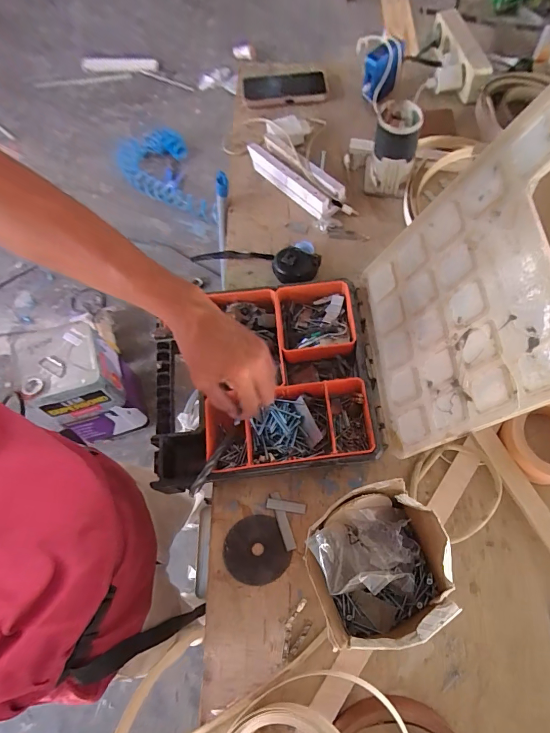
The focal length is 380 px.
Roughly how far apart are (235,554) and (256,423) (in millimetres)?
178

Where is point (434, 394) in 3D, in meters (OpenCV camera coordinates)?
(0.197, 0.039, 0.441)

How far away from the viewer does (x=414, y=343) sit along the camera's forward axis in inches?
19.20

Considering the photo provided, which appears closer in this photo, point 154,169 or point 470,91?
point 470,91

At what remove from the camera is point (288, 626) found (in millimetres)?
408

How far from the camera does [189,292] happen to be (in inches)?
17.42

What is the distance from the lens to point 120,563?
450 mm

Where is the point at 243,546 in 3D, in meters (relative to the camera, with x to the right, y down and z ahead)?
(-0.040, 0.243, 0.472)

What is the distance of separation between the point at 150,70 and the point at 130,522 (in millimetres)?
2635

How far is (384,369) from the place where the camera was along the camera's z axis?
52.1cm

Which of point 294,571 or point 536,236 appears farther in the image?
point 294,571

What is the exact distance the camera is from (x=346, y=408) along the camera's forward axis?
533mm

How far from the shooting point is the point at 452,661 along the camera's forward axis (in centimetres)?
35.8

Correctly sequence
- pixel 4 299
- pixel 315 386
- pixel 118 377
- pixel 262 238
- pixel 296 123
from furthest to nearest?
pixel 4 299, pixel 118 377, pixel 296 123, pixel 262 238, pixel 315 386

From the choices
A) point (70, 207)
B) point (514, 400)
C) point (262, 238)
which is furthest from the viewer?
point (262, 238)

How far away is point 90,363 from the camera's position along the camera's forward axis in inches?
49.11

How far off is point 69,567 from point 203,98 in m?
2.456

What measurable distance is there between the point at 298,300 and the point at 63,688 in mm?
573

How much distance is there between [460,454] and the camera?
18.83 inches

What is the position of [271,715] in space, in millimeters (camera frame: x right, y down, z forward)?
(-6, 381, 340)

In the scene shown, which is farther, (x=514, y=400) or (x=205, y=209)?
(x=205, y=209)

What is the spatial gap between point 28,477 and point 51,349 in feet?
3.434

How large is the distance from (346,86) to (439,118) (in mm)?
229
